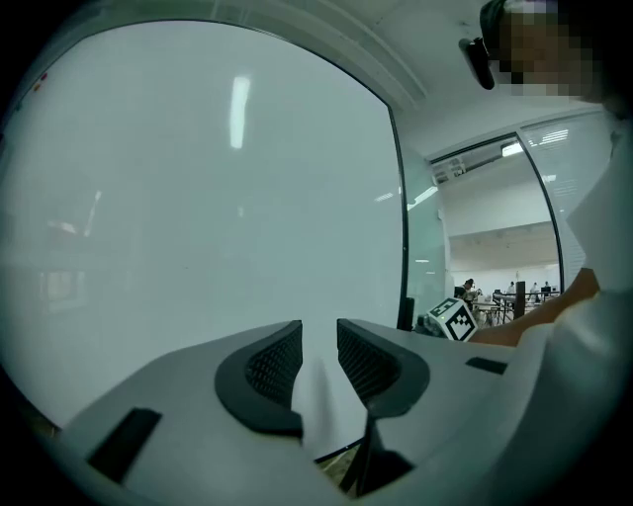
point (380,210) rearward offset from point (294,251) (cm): 10.7
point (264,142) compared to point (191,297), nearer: point (191,297)
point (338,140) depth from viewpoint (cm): 25.4
